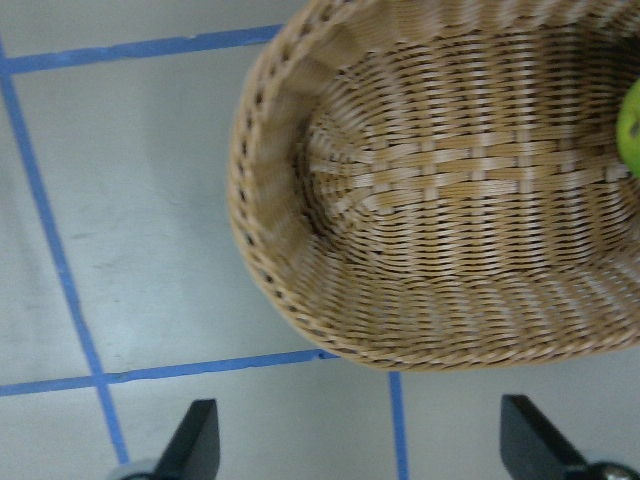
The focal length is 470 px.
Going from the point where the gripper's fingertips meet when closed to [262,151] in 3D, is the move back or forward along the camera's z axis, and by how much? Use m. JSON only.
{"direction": "forward", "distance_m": 0.091}

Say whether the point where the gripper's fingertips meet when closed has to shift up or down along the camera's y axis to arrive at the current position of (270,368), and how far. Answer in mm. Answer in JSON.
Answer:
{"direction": "down", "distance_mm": 48}

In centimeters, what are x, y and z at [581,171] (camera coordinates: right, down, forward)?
(17.0, -4.5, 30.5)

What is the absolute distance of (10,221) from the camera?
33.9cm

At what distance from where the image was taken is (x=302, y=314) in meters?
0.27

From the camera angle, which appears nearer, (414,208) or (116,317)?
(414,208)

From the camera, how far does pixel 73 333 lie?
36.8 cm

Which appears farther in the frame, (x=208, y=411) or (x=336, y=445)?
(x=336, y=445)

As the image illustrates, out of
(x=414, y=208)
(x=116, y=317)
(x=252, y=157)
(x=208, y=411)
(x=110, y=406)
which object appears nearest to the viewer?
(x=208, y=411)

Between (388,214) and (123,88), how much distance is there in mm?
198

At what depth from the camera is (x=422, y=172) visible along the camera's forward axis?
0.30 metres

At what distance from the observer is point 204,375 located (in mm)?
383

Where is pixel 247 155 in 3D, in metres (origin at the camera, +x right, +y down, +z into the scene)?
(-0.039, -0.044, 0.243)

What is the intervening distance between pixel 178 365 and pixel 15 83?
236mm

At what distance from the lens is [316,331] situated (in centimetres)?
27.6

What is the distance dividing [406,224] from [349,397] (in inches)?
6.58

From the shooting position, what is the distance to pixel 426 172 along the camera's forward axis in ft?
1.00

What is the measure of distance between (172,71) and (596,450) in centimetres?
47.5

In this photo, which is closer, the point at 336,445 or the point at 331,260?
the point at 331,260

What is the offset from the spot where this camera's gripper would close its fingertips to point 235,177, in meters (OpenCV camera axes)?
(-0.058, -0.091, 0.088)

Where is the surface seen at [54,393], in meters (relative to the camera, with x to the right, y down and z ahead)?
(-0.221, 0.127, 0.383)

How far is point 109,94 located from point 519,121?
0.890 feet

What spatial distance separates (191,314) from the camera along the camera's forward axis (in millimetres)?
366

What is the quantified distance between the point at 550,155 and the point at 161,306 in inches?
11.81

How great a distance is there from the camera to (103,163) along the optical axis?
0.33m

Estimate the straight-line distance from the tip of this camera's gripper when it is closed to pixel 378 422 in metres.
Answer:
0.26

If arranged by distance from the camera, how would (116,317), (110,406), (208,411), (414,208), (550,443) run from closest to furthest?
(550,443), (208,411), (414,208), (116,317), (110,406)
